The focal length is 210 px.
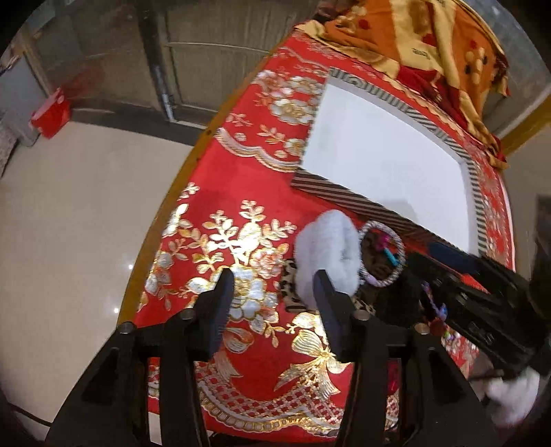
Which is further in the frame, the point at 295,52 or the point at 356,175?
the point at 295,52

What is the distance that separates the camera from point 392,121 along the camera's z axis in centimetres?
28.5

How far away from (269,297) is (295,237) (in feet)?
0.21

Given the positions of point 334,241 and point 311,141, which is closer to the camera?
point 334,241

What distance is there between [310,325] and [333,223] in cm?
9.9

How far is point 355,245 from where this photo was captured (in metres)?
0.16

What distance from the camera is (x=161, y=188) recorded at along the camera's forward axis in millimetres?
1052

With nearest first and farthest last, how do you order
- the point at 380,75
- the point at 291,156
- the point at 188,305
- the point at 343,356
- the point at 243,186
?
the point at 343,356 → the point at 188,305 → the point at 243,186 → the point at 291,156 → the point at 380,75

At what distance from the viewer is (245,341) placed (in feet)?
0.56

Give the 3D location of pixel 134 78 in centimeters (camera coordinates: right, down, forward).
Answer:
(-78.4, -82.7, 79.1)

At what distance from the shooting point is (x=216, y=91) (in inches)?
36.09

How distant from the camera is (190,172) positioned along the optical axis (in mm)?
199

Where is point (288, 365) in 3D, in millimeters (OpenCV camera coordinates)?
(15, 133, 168)

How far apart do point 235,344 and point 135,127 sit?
5.003 ft

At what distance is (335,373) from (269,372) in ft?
0.22

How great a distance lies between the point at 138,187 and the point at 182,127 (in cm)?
47.1

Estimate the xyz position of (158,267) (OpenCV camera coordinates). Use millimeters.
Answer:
(-102, 38, 168)

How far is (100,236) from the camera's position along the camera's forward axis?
92.5 centimetres

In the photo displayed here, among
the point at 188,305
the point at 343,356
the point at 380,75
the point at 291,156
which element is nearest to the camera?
the point at 343,356

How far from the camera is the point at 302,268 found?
0.501 feet

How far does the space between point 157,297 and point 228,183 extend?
0.426 ft

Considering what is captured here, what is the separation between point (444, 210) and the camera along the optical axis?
0.818ft

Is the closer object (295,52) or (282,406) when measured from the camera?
(282,406)
